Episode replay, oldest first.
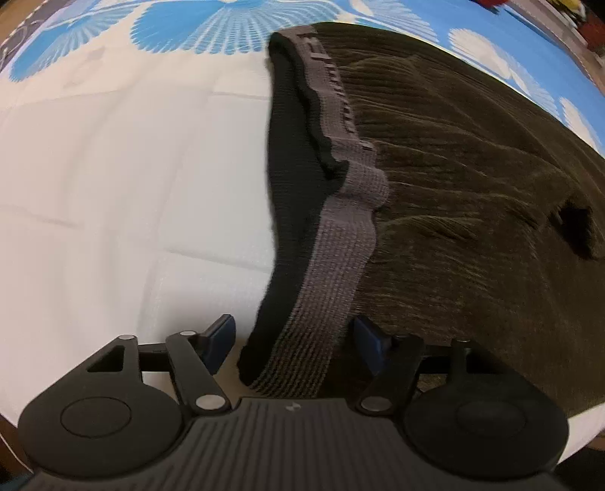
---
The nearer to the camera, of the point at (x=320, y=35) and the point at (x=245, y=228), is the point at (x=245, y=228).
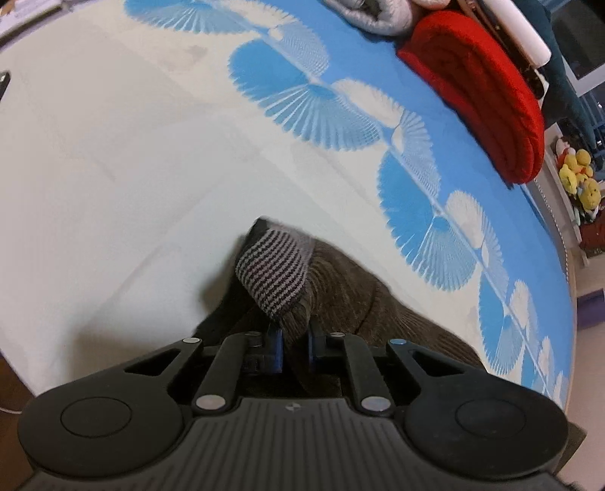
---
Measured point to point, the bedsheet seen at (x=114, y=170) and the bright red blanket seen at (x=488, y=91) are 85 centimeters apart.
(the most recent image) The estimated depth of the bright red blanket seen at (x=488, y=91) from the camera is 53 centimeters.
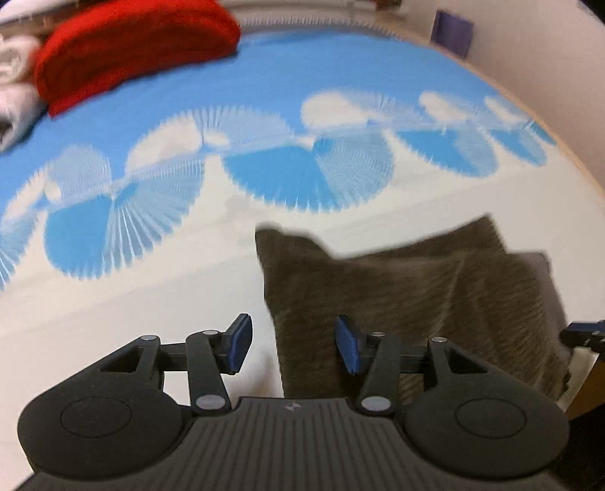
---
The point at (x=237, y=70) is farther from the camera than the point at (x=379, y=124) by 12 centimeters.
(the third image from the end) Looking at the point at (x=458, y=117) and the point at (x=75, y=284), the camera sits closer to the point at (x=75, y=284).
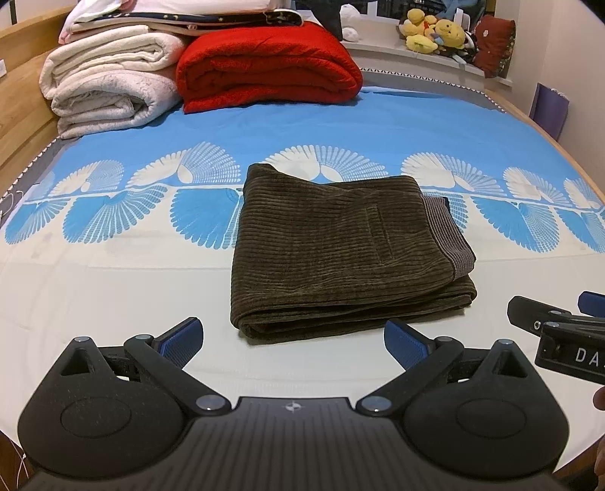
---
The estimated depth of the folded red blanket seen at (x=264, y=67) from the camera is 69 centimeters.
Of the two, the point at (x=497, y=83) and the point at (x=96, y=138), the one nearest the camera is the point at (x=96, y=138).
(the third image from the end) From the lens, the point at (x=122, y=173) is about 24 centimeters away.
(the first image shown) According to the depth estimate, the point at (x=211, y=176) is 18 centimeters from the camera.
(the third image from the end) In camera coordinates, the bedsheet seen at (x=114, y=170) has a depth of 24 centimeters.
